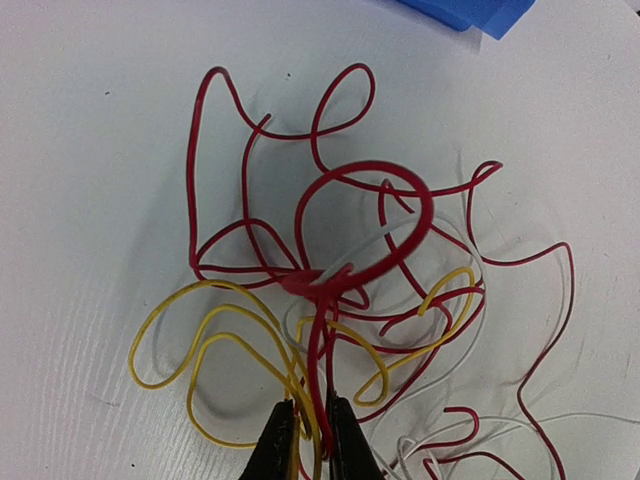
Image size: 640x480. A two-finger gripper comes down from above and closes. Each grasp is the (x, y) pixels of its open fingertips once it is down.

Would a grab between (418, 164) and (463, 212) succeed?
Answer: No

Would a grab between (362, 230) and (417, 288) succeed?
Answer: Yes

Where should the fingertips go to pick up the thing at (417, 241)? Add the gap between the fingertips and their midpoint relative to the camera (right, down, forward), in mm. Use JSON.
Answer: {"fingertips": [[369, 225], [423, 278]], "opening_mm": 31, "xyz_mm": [33, 5, 134]}

